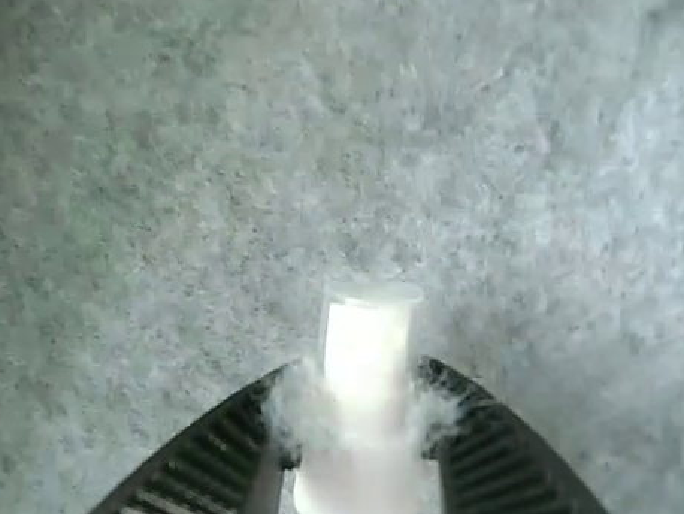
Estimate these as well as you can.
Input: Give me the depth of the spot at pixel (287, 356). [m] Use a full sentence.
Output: The camera sees the spot at pixel (287, 356) at a depth of 0.162 meters.
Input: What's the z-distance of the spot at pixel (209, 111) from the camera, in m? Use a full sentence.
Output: Seen from the camera, the spot at pixel (209, 111) lies at a depth of 0.151 meters.
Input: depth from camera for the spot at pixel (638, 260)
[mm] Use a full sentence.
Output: From where the picture was taken, the spot at pixel (638, 260) is about 135 millimeters away.
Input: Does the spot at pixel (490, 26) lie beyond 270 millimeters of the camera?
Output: No
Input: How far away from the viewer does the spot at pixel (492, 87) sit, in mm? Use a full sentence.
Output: From the lens, the spot at pixel (492, 87) is about 134 millimeters away.
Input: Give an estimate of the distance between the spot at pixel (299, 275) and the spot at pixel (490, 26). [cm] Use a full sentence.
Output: The straight-line distance between the spot at pixel (299, 275) and the spot at pixel (490, 26) is 6.6 centimeters.
